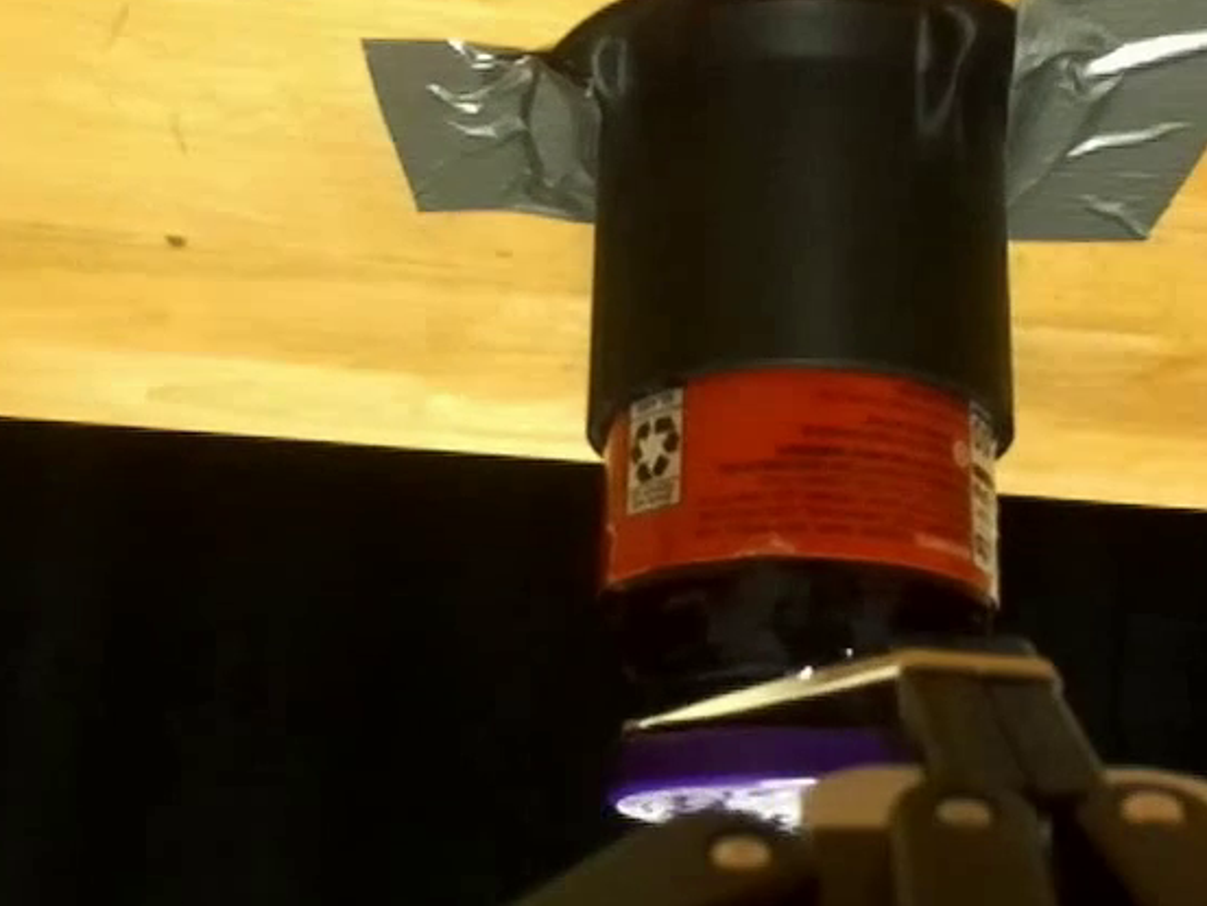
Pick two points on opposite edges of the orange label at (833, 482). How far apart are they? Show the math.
Actual size ≈ 6.8 cm
Edges: (606, 473), (995, 489)
Size in the image = √((995 − 606)² + (489 − 473)²) = 389 px
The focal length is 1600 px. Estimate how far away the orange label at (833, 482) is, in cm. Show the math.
Distance from the camera = focal length × actual size ÷ size in the image = 1600 × 6.8 ÷ 389 = 28.0 cm
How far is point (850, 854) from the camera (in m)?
0.128
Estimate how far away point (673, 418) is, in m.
0.273
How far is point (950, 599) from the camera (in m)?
0.268
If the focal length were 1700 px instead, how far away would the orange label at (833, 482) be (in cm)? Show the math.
Distance from the camera = focal length × actual size ÷ size in the image = 1700 × 6.8 ÷ 389 = 29.7 cm
